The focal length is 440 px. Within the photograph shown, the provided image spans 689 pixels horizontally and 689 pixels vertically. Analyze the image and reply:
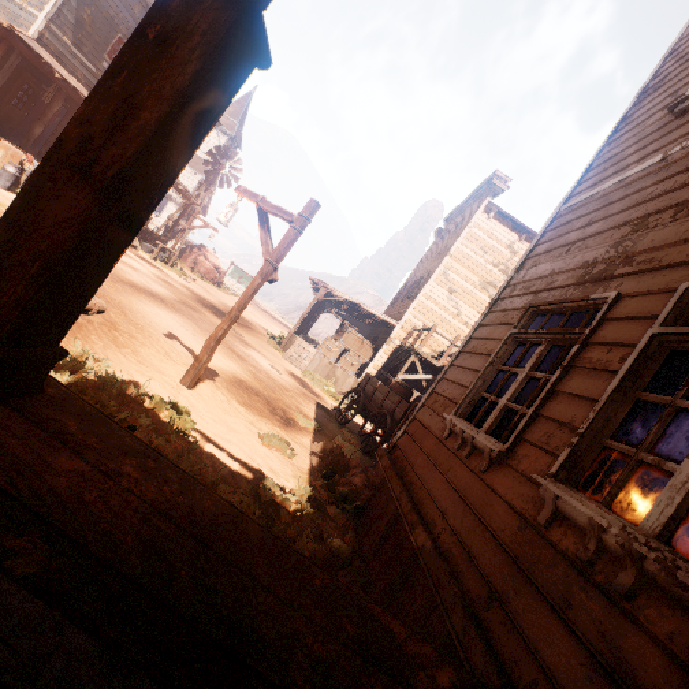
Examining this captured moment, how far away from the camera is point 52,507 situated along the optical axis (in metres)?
1.21

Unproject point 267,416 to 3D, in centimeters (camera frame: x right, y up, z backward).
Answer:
(-145, -131, -806)

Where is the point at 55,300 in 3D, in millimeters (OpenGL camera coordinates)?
(-1022, 157, -1477)

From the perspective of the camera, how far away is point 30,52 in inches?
473

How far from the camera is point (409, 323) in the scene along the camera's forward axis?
20.3 meters

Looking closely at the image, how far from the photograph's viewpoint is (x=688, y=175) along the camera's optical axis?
3585 mm

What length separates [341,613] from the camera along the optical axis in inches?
69.7

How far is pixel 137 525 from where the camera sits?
1.40 meters

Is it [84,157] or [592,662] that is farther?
[592,662]

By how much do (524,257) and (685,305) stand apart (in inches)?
134

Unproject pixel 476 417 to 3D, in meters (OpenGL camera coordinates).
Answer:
(1.27, -0.70, -4.39)

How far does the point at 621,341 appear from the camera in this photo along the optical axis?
300 centimetres

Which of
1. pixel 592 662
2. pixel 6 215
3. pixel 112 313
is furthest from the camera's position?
pixel 112 313

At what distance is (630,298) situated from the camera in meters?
3.24

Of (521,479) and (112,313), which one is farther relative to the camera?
(112,313)

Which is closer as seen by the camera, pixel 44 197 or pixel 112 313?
pixel 44 197

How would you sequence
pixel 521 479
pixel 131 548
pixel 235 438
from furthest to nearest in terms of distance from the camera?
pixel 235 438 > pixel 521 479 > pixel 131 548

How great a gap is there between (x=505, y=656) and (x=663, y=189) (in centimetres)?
373

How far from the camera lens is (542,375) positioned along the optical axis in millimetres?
3768

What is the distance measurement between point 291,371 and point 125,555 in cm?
1500

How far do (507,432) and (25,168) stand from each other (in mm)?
14883

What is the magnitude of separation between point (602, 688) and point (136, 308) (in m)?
9.16

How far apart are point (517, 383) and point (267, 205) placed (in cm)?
465
